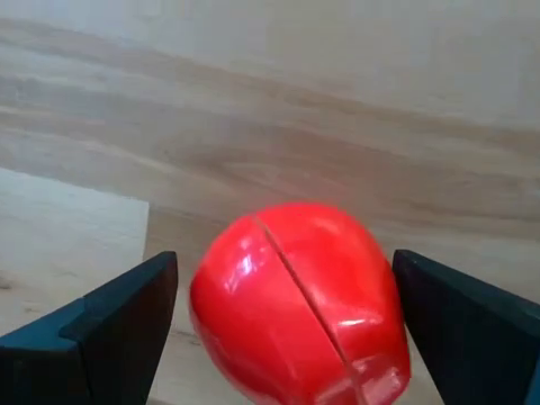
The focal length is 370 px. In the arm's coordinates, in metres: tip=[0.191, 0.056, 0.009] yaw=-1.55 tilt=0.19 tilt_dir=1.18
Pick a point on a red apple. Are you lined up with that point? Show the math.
Red apple: pixel (298, 298)
Going straight down, the gripper lands at: (291, 266)
Offset right in the image: about 0.003 m
Offset up in the image: about 0.004 m
Image right, in the arm's axes = (cos(yaw), sin(yaw)) = (cos(-1.55), sin(-1.55)) = (0.021, -1.000)
Image up, in the arm's axes = (-sin(yaw), cos(yaw)) = (1.000, 0.021)
Move = offset right * image right + offset up * image up = 0.003 * (0.021, -1.000) + 0.004 * (1.000, 0.021) = (0.004, -0.003) m
New position = tip + move = (0.191, 0.056) + (0.004, -0.003) = (0.195, 0.053) m
Length of the move = sqrt(0.004^2 + (-0.003)^2) = 0.005 m
Lined up (within 0.02 m)? 0.005 < 0.02, so yes
